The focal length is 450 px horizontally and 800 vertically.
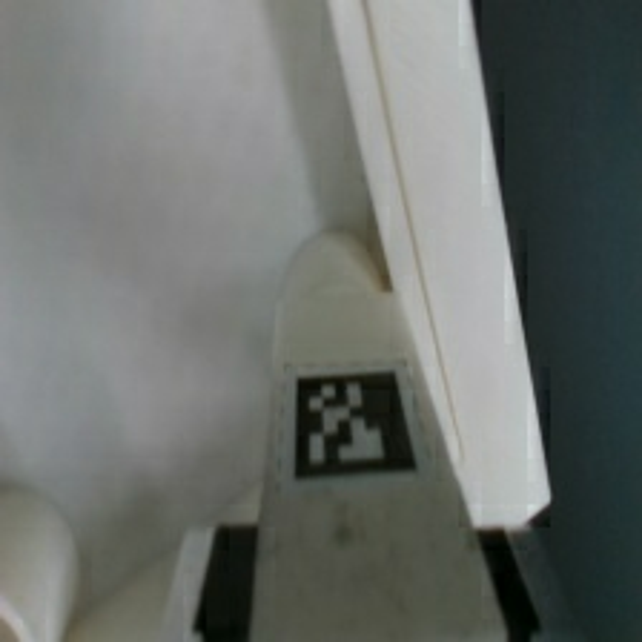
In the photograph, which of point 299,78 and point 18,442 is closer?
point 299,78

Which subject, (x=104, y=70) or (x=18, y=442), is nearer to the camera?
(x=104, y=70)

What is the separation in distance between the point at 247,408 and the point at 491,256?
3.18 inches

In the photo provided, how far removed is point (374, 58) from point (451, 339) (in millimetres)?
45

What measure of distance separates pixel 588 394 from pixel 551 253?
0.114 ft

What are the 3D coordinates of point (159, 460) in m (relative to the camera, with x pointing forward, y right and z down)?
(0.153, -0.056, 0.027)

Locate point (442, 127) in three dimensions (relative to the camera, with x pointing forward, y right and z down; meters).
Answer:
(0.107, 0.028, -0.025)

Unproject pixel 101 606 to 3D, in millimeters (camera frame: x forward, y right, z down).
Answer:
(161, -80, 58)

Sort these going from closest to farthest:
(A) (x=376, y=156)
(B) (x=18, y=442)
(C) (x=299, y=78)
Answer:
(A) (x=376, y=156) → (C) (x=299, y=78) → (B) (x=18, y=442)

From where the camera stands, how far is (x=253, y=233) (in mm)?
138

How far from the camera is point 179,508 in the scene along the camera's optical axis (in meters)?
0.157

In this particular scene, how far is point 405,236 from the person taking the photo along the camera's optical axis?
0.370ft

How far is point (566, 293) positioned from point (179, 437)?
13.0 cm

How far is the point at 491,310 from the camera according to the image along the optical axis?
118 millimetres

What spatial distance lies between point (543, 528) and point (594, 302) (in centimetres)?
5.1

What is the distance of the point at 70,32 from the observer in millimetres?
124

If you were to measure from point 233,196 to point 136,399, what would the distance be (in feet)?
0.167

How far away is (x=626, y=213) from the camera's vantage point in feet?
0.472

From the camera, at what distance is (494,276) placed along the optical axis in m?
0.116

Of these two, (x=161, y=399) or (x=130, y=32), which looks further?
(x=161, y=399)

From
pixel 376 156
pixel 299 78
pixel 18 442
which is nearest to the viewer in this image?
pixel 376 156

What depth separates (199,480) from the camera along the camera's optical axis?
0.509 ft

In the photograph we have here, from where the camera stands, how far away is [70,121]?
0.422 feet
